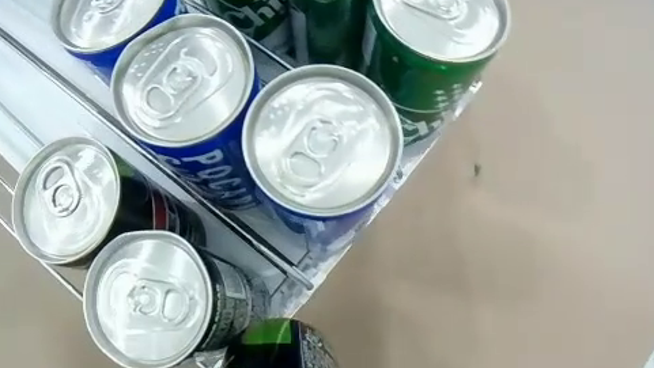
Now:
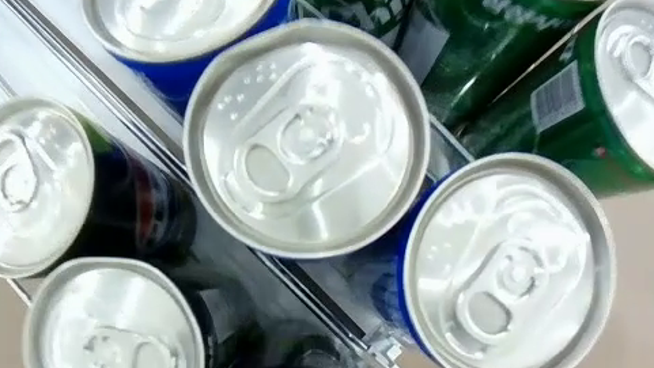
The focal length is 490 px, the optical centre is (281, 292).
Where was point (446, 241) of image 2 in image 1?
[272, 126]
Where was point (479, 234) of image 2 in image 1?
[293, 119]
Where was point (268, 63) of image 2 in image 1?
[158, 43]
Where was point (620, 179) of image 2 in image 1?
[426, 80]
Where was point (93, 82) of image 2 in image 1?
[70, 95]
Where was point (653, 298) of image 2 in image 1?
[562, 216]
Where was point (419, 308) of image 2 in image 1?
[260, 171]
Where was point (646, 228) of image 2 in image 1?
[544, 157]
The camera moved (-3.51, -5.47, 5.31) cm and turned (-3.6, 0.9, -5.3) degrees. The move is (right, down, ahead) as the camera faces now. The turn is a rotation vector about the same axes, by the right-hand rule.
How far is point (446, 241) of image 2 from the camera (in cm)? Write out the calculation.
Match in image 1: (272, 126)
Lens distortion: too large to triangulate
Estimated depth: about 9.8 cm
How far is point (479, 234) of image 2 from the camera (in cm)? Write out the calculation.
Match in image 1: (293, 119)
Lens distortion: too large to triangulate
Estimated depth: about 9.8 cm
